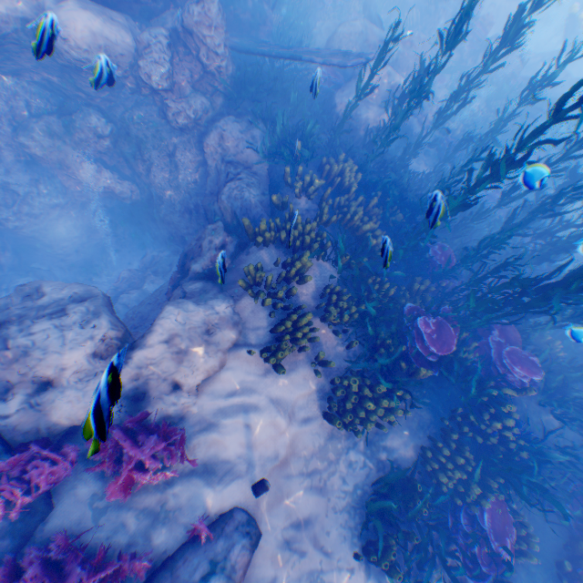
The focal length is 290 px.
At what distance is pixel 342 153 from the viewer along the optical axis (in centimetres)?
955

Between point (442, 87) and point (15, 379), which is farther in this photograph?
point (442, 87)

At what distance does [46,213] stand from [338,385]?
12.8 metres

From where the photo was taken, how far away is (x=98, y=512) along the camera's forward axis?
15.4ft

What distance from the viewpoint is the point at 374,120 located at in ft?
37.0

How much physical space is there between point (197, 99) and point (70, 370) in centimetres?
869

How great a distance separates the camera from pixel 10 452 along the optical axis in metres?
4.49

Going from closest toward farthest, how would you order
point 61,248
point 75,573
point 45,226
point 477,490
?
point 75,573
point 477,490
point 45,226
point 61,248

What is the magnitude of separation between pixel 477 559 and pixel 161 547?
612cm

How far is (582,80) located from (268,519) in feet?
28.8

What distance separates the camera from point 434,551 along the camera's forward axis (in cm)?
590

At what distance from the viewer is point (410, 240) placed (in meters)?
7.95

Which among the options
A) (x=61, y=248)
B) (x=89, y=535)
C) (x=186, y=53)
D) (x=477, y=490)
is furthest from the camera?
(x=61, y=248)

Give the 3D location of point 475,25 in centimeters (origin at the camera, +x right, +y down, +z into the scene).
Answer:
(1016, -1470, 1614)

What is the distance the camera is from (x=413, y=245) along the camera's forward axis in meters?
8.27

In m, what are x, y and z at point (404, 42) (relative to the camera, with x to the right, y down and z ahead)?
(5.46, -11.99, 14.03)

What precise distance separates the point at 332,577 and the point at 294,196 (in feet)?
28.8

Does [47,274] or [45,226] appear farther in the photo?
[47,274]

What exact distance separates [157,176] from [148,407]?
8.66m

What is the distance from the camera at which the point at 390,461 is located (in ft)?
22.1

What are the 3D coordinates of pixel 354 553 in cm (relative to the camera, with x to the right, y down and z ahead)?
(125, 516, 574)

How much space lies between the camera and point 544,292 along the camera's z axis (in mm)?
6352

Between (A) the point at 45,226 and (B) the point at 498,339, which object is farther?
(A) the point at 45,226
